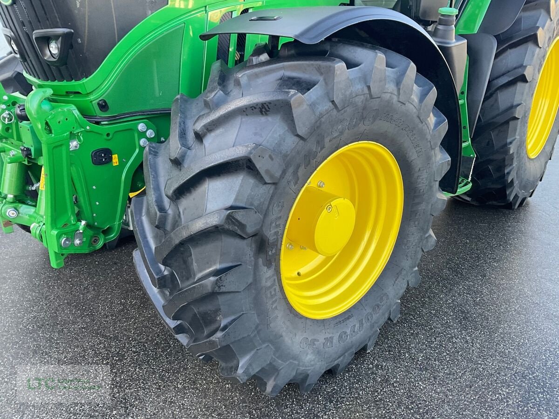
Operator: Depth to the spot at pixel (47, 288), please. [centimetres] Leave out the unit.
Robot: 380
Operator: I need to know: is the spot at pixel (551, 350) nearer the camera than the large tractor tire at (291, 207) is?
Robot: No.
Operator: What depth would a depth sensor at the camera report for the wheel center cap at (322, 221)? [centimetres] Leave out the unit.
Robot: 288
